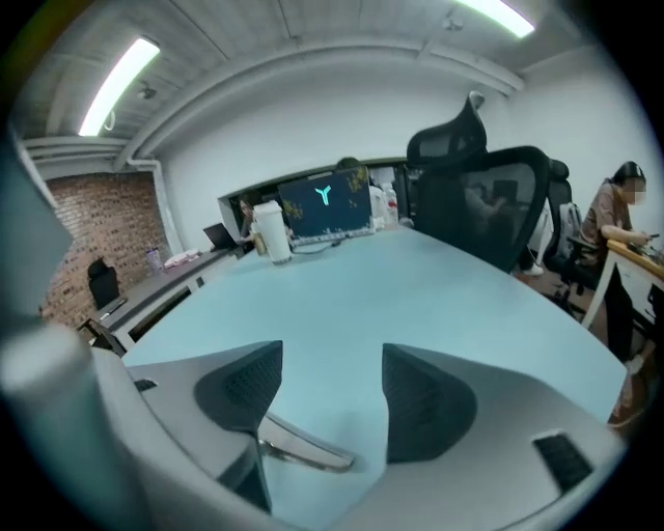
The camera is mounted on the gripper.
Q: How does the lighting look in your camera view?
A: The room is brightly lit by long white ceiling lights.
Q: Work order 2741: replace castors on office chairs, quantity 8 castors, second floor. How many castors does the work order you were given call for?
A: The work order calls for 8 castors.
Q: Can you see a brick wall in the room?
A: Yes, there is a brick wall on the left side.
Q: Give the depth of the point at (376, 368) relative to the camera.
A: It's about 14.3 centimetres away.
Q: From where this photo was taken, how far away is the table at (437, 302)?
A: About 21.1 centimetres.
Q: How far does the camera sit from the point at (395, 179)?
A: 182.1 centimetres, roughly.
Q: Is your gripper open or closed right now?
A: It is open.
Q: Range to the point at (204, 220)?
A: Close to 179.5 centimetres.
